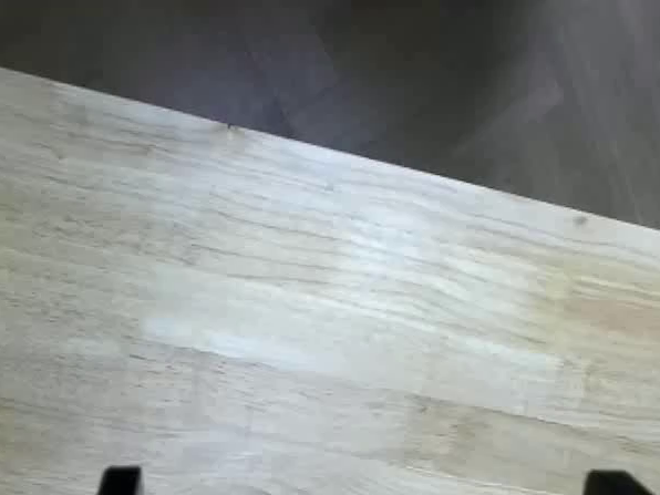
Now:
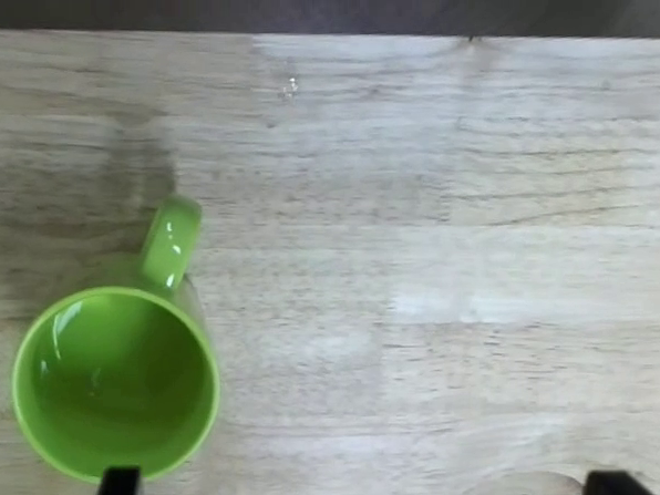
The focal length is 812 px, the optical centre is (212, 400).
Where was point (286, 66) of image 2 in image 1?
[78, 113]
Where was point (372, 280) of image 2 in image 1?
[127, 300]
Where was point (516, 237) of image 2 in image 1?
[248, 290]
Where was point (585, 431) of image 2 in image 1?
[286, 458]
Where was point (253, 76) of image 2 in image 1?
[50, 115]
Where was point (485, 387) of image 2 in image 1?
[209, 406]
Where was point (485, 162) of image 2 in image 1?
[230, 225]
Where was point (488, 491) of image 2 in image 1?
[202, 493]
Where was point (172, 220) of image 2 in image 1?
out of view
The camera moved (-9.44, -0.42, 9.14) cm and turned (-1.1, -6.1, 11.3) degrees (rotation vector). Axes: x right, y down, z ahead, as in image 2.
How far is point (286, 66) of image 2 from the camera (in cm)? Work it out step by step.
Match in image 1: (78, 113)
Lens distortion: small
With the camera's turn undone = (78, 113) rotated by (1.1, 6.1, -11.3) degrees = (110, 123)
Disparity in x = 110 − 286 = -176 px
Pixels from centre = 110 − 212 = -102 px
Depth = (focal length × move right − pixels from centre × move ahead) ÷ disparity = (812 × (-9.44) − (-102) × 9.14) ÷ (-176) = (-7665.28 − (-932.28)) ÷ (-176) = -6733 ÷ (-176) = 38.3 cm
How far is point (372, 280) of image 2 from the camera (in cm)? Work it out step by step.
Match in image 1: (127, 300)
Lens distortion: small
With the camera's turn undone = (127, 300) rotated by (1.1, 6.1, -11.3) degrees = (194, 295)
Disparity in x = 194 − 372 = -178 px
Pixels from centre = 194 − 212 = -18 px
Depth = (focal length × move right − pixels from centre × move ahead) ÷ disparity = (812 × (-9.44) − (-18) × 9.14) ÷ (-178) = (-7665.28 − (-164.52)) ÷ (-178) = -7500.76 ÷ (-178) = 42.1 cm
